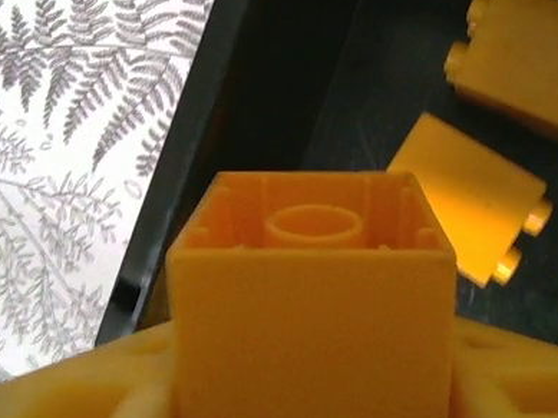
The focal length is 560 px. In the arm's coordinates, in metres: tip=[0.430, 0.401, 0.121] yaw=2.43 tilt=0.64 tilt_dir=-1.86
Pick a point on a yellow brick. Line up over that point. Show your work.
Yellow brick: pixel (311, 322)
Spot straight below the gripper: (315, 341)
Error right in the image: about 0.009 m
Error up in the image: about 0.009 m
Image right, in the arm's axes = (cos(yaw), sin(yaw)) = (cos(2.43), sin(2.43)) = (-0.757, 0.653)
Image up, in the arm's axes = (-sin(yaw), cos(yaw)) = (-0.653, -0.757)
Move = error right * image right + error up * image up = 0.009 * (-0.757, 0.653) + 0.009 * (-0.653, -0.757) = (-0.013, -0.001) m
Goal = tip + move = (0.430, 0.401) + (-0.013, -0.001) = (0.417, 0.400) m
Length of the move = sqrt((-0.013)^2 + (-0.001)^2) = 0.013 m
Lined up already (within 0.02 m)? 0.013 < 0.02, so yes
